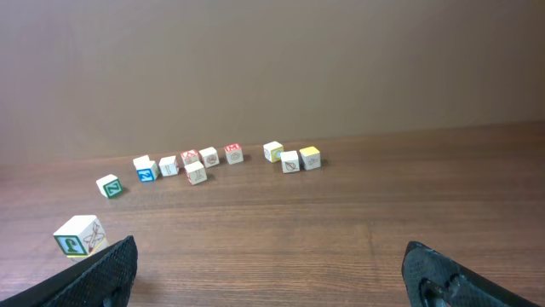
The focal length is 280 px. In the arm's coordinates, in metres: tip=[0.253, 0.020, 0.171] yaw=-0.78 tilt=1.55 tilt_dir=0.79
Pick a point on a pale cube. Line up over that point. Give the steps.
Pale cube: pixel (196, 173)
Spot straight below the gripper: below the picture
Offset right in the picture ~ -0.161 m
Offset up in the picture ~ 0.373 m
Picture right, in the arm's axes = (cos(yaw), sin(yaw)) = (cos(-0.78), sin(-0.78)) = (0.711, -0.703)
Picture up, in the arm's axes = (-sin(yaw), cos(yaw)) = (0.703, 0.711)
Move = offset right * picture right + offset up * picture up = -0.161 * (0.711, -0.703) + 0.373 * (0.703, 0.711) = (0.148, 0.378) m
Goal = tip + move = (0.253, 0.020) + (0.148, 0.378) = (0.401, 0.398) m
Length of the move = sqrt(0.148**2 + 0.378**2) = 0.406 m
Lined up before the move (within 0.02 m)? 0.406 >= 0.02, so no
